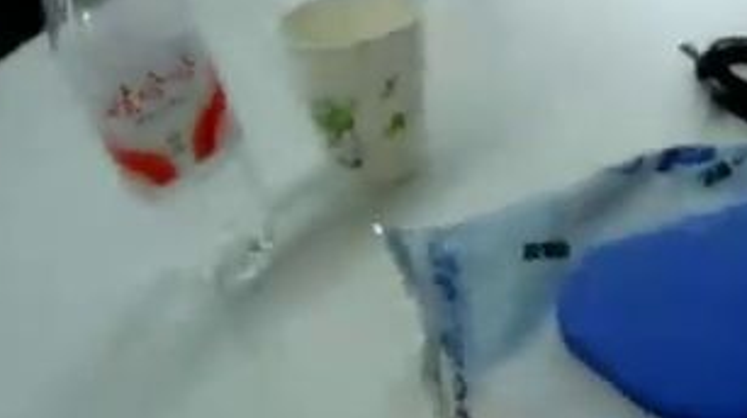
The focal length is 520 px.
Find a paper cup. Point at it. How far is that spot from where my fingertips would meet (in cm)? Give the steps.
Where the fingertips would meet: pixel (438, 410), depth ≈ 12.4 cm
Paper cup: pixel (361, 81), depth ≈ 19.9 cm
Ahead = object depth - fingertip depth = 19.9 - 12.4 = 7.5 cm
Right of the fingertips ≈ -3.2 cm
Down from the fingertips ≈ -10.2 cm
Distance = √(ahead² + right² + down²) = √(7.5² + (-3.2)² + (-10.2)²) = 13.1 cm
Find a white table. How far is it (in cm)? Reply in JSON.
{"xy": [88, 373], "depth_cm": 17.4}
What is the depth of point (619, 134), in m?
0.258
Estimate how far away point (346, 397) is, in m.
0.166
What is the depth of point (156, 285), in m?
0.208
